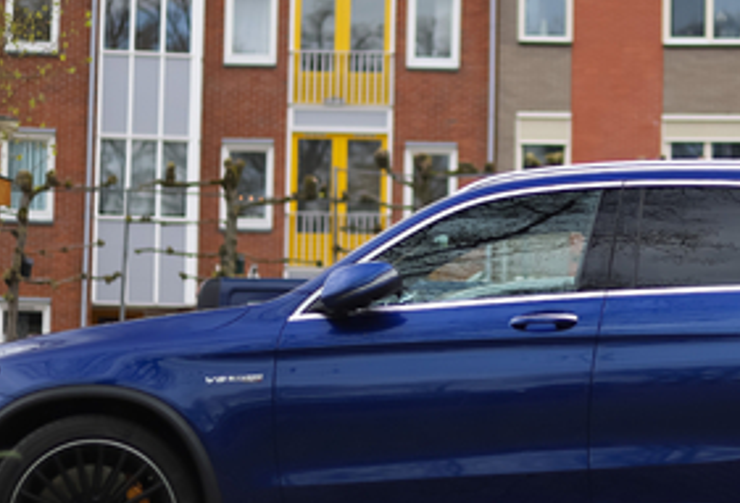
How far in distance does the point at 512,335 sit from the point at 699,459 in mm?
894

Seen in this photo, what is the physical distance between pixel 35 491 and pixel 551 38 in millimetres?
31653

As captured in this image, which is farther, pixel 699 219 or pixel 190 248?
pixel 190 248

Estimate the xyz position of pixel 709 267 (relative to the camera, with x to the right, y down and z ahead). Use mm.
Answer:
(1399, 66, 7953)

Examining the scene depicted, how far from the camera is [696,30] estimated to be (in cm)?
3843

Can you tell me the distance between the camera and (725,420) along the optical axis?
303 inches

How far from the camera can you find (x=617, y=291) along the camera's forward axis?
788cm

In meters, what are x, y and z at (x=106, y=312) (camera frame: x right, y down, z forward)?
(-5.30, 1.22, 40.00)

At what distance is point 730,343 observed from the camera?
25.4ft

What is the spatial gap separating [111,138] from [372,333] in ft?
106

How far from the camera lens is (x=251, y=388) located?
7.80m

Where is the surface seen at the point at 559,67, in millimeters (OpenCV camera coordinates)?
(3784, -3687, 38711)

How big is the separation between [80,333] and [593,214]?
85.8 inches

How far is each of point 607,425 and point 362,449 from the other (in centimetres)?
98

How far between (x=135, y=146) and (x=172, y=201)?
52.2 inches

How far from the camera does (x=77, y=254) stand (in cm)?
3949

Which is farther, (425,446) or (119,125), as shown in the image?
(119,125)

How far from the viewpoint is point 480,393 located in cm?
771

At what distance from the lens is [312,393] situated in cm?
778

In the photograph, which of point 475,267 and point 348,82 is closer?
point 475,267

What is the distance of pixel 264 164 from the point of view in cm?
3973
